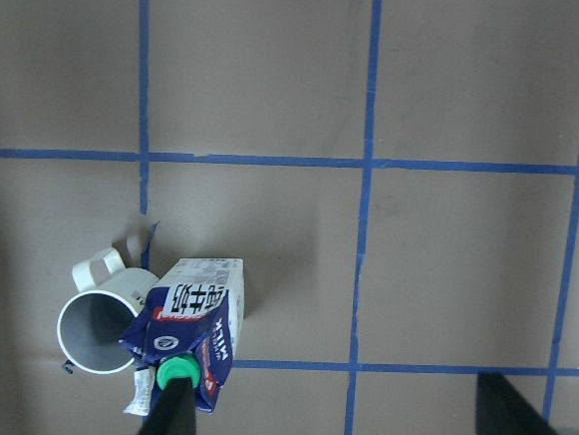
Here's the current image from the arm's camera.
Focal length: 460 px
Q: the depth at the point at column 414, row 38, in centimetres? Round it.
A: Roughly 48 cm
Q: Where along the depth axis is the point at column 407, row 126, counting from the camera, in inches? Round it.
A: Roughly 20 in
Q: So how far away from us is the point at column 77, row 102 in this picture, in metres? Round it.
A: Roughly 0.50 m
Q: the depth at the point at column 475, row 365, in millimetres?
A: Roughly 543 mm
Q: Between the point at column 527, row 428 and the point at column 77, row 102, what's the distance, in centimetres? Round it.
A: Roughly 51 cm
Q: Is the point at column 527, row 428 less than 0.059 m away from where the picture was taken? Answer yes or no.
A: No
